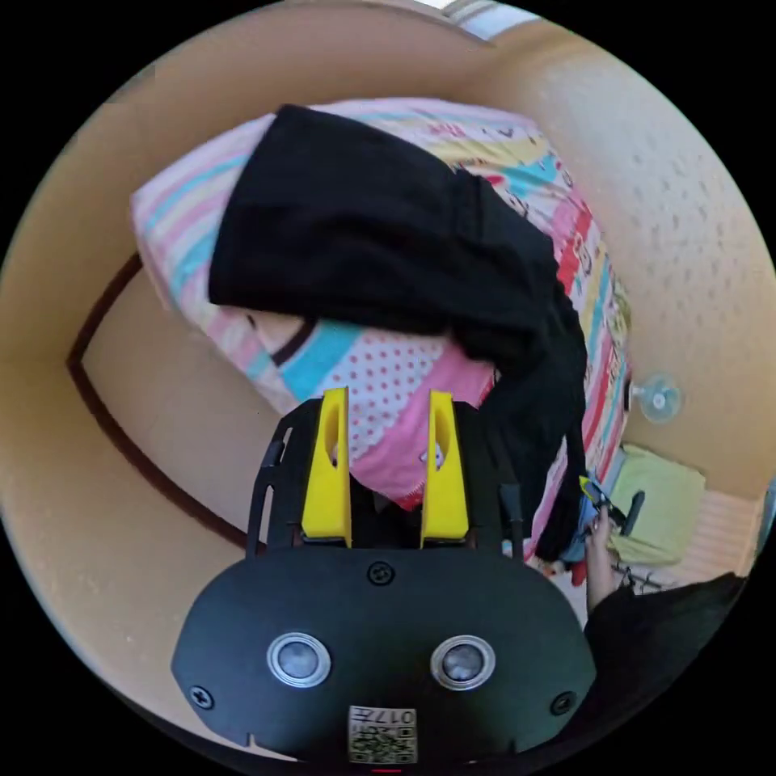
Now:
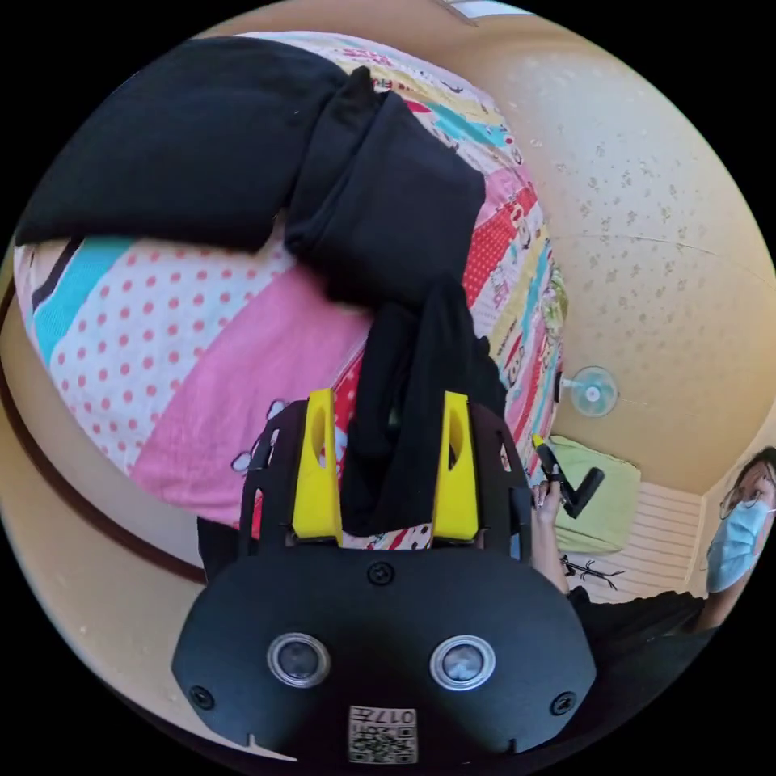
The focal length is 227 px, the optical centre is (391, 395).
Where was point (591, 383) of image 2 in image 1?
[657, 390]
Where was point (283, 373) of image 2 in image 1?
[453, 392]
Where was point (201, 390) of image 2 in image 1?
[414, 402]
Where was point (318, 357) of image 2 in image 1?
[470, 383]
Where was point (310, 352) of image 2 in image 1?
[466, 380]
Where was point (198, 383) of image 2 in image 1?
[413, 398]
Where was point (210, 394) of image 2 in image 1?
[418, 405]
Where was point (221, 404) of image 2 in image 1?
[423, 410]
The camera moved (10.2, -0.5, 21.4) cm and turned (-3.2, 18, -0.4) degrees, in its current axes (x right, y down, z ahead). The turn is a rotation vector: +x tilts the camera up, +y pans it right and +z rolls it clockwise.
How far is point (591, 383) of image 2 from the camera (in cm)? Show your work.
In image 1: (657, 390)
Lens distortion: too large to triangulate
Depth ≈ 124.7 cm
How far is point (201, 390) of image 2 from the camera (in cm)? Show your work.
In image 1: (414, 402)
Lens distortion: too large to triangulate
Depth ≈ 17.8 cm
